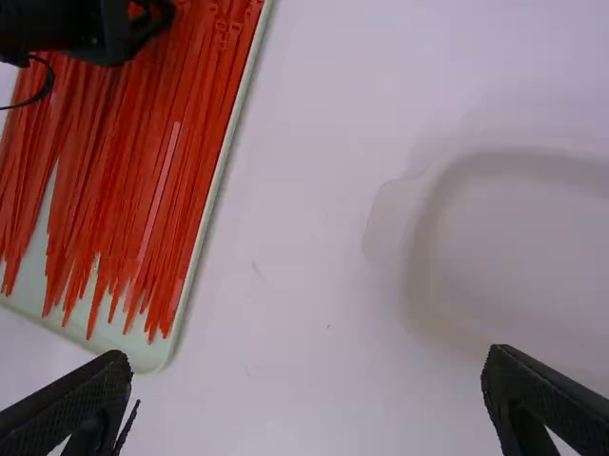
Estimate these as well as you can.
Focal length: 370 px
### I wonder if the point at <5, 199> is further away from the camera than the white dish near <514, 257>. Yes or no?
yes

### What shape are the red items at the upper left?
Long, thin strips.

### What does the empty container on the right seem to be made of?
It seems to be made of plastic.

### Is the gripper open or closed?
Open.

